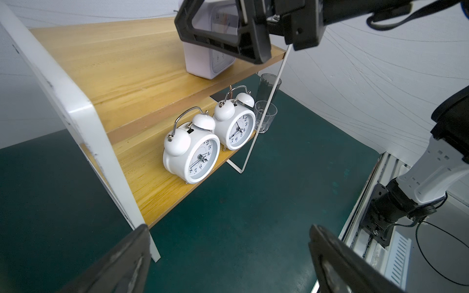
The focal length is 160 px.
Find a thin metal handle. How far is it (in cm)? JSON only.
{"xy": [170, 135], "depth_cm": 20.5}
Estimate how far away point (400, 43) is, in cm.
53.3
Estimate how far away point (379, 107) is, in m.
0.64
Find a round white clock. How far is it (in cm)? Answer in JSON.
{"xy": [191, 151], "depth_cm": 21.7}
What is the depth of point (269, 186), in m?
0.48
